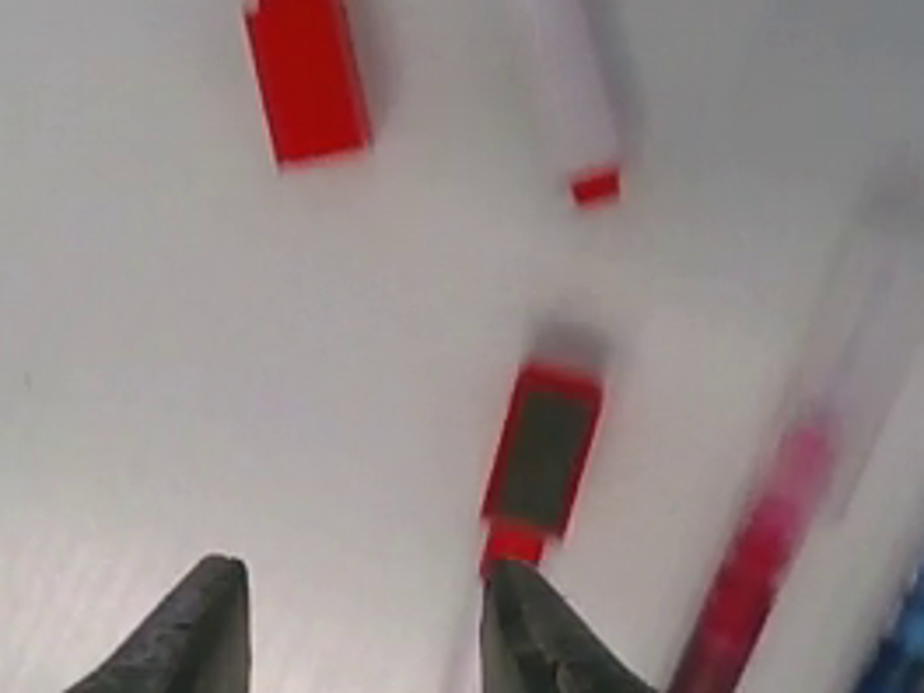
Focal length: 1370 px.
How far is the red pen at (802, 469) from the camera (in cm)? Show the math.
Physical span ≈ 1.2 cm
Opposite edges: (770, 456), (847, 488)
Apparent span = √((847 - 770)² + (488 - 456)²) = 83 px
Depth = focal length × physical span / apparent span = 1370 × 1.2 / 83 = 19.8 cm
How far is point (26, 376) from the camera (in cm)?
22.1
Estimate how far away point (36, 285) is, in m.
0.22
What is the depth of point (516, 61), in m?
0.20
